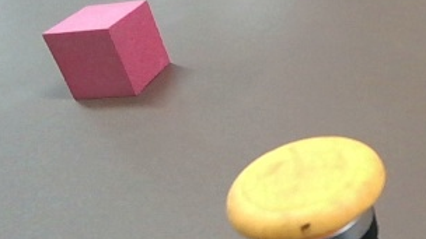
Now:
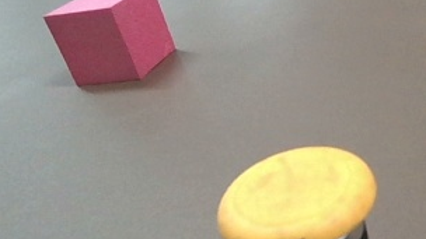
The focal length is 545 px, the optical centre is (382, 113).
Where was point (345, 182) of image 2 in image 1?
moved
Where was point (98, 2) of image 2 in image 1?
[95, 20]
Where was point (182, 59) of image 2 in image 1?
[177, 74]
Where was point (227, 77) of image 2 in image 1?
[221, 97]
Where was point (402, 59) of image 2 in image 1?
[388, 87]
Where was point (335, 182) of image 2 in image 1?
moved
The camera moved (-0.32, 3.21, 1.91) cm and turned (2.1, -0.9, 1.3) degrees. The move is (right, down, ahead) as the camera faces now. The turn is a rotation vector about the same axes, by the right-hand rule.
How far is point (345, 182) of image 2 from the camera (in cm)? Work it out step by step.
Same point in image 1: it moved, so can't triangulate
Estimated depth ≈ 12.5 cm
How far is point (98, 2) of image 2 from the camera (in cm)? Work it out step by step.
Same point in image 1: (95, 20)
Lens distortion: small
Corrected for the turn = (95, 20) rotated by (-2.1, 0.9, -1.3) degrees = (106, 47)
Shift in y = 47 - 2 = 45 px
Pixels from centre = 47 - 113 = -66 px
Depth = (focal length · move down - pixels from centre · move ahead) / shift = (545 · 3.21 - (-66) · 1.91) / 45 = (1749.45 - (-126.06)) / 45 = 1875.51 / 45 = 41.7 cm
